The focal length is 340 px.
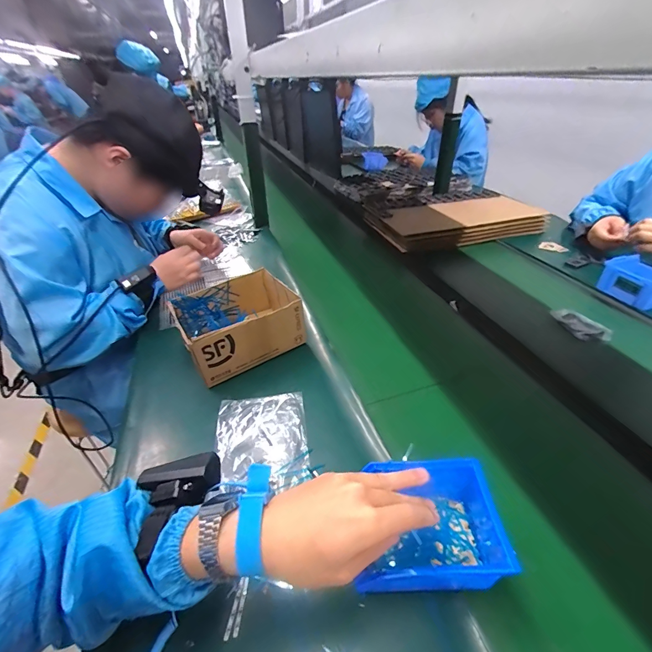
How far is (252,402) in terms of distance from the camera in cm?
54.6

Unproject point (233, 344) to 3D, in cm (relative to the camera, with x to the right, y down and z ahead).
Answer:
(-15.0, 3.0, 56.1)

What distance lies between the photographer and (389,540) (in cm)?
27.1

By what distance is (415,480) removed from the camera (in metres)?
0.329

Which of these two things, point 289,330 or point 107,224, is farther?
point 107,224

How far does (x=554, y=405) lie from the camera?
50.3 centimetres

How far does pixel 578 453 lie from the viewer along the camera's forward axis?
1.533ft

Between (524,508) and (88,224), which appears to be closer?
(524,508)

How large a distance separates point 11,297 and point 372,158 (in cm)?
172.7

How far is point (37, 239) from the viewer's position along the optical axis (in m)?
0.580

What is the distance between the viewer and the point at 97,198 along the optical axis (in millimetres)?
744

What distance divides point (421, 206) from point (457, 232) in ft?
0.632

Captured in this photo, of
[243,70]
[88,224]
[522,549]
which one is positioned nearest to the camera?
[522,549]

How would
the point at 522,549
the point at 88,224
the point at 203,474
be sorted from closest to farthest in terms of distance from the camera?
1. the point at 203,474
2. the point at 522,549
3. the point at 88,224

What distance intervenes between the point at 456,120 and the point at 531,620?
1292 millimetres

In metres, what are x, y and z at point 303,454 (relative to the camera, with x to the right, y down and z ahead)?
(-0.031, 0.176, 0.470)

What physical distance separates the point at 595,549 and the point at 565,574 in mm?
47

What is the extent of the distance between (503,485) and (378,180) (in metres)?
1.256

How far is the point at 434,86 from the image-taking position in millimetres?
1532

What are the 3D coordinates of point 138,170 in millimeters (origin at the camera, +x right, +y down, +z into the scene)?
(-363, -300, 663)

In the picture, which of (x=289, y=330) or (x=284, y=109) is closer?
(x=289, y=330)

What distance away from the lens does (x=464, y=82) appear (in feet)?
3.488

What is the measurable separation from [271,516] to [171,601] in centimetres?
10.1
